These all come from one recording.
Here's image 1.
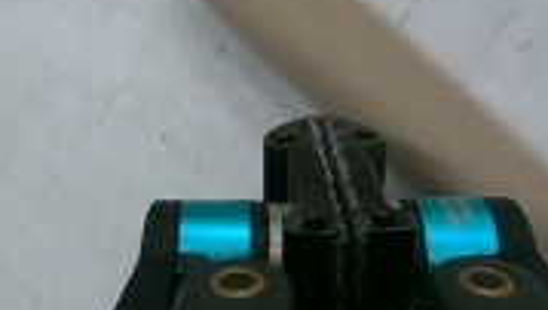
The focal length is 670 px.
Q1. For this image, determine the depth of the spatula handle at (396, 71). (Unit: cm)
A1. 10.3 centimeters.

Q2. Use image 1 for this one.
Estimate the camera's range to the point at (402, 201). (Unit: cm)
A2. 8.3 centimeters.

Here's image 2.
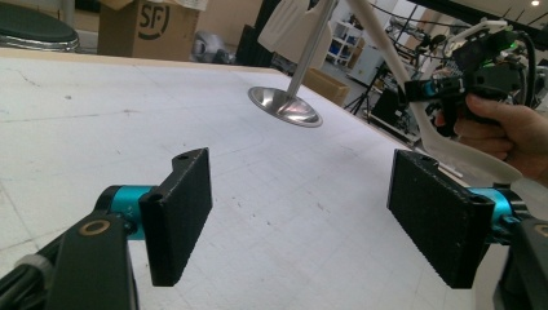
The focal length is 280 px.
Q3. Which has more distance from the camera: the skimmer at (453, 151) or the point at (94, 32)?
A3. The point at (94, 32).

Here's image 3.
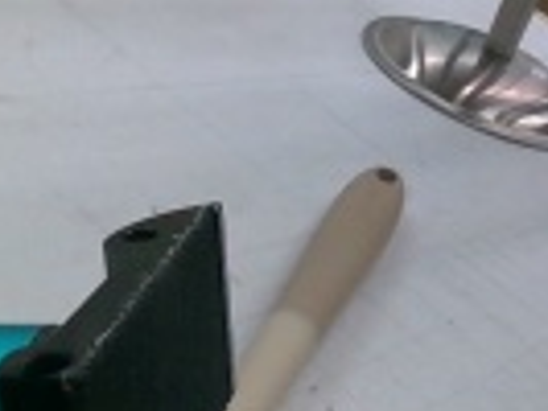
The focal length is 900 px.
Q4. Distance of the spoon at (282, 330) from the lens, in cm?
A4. 25.5 centimeters.

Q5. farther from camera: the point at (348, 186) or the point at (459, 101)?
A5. The point at (459, 101).

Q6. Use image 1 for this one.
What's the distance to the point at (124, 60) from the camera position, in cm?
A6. 17.1 centimeters.

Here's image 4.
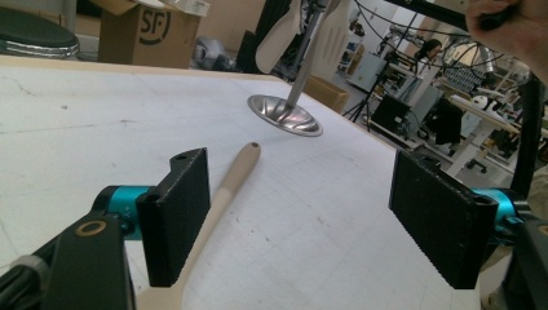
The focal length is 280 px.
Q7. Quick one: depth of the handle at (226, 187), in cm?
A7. 25.9 centimeters.

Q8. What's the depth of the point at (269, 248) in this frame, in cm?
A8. 23.1 centimeters.

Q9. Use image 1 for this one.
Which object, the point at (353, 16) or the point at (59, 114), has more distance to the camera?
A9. The point at (59, 114).

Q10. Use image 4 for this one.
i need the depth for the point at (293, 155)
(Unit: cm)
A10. 39.5 centimeters.

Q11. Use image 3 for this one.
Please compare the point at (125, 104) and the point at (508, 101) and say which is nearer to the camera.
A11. The point at (125, 104).

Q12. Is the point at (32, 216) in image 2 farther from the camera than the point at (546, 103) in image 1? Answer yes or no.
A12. Yes.

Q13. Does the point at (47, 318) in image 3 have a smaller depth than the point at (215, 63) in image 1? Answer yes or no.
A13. No.

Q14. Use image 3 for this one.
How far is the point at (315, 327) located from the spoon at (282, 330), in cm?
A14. 1.1 centimeters.

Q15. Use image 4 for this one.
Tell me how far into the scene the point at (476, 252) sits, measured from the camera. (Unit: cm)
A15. 6.9 centimeters.

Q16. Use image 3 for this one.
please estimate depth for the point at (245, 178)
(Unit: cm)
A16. 33.4 centimeters.

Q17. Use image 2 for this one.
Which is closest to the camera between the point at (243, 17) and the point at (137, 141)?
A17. The point at (137, 141).

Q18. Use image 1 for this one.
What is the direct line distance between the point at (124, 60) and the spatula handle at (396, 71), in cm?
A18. 9.0 centimeters.

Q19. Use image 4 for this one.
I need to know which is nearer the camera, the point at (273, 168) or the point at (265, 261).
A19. The point at (265, 261).

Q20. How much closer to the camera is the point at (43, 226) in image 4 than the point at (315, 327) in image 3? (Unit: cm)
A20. 8.8 centimeters.

